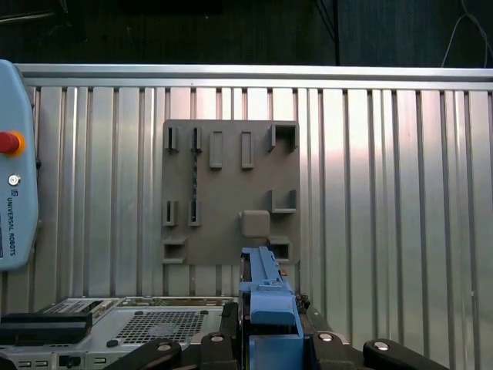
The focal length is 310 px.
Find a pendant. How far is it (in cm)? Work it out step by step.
Location: (15, 200)
Edges: (19, 73), (19, 267)
Span in the image = 267 - 73 = 194 px
Physical span: about 27.2 cm
Distance = focal length * physical span / span in the image = 310 * 27.2 / 194 = 43.5 cm
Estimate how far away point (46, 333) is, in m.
0.304
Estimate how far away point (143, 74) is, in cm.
46.7
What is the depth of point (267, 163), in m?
0.459
